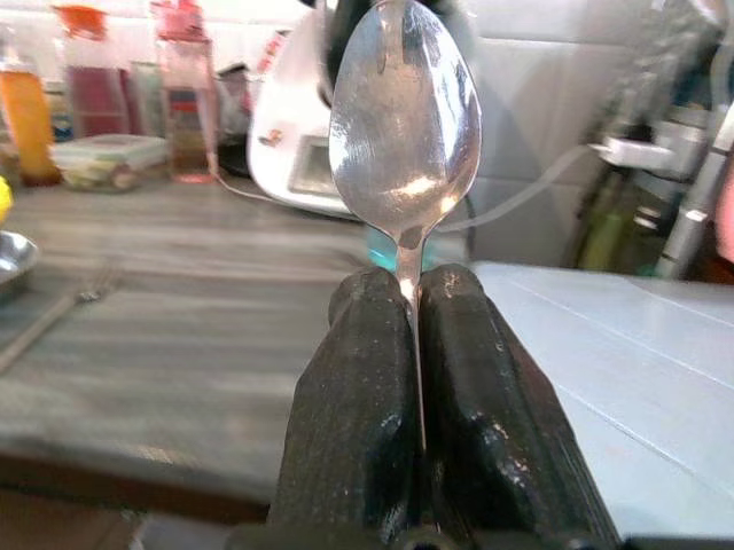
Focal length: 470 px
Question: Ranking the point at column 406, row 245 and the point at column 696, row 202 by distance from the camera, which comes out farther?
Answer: The point at column 696, row 202

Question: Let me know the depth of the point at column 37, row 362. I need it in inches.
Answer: 11.2 inches

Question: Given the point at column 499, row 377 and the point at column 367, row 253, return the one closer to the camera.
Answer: The point at column 499, row 377

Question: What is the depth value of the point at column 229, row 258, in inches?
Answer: 17.8 inches

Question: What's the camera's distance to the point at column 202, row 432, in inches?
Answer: 9.4 inches

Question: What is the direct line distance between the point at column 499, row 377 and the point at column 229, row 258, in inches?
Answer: 16.5 inches

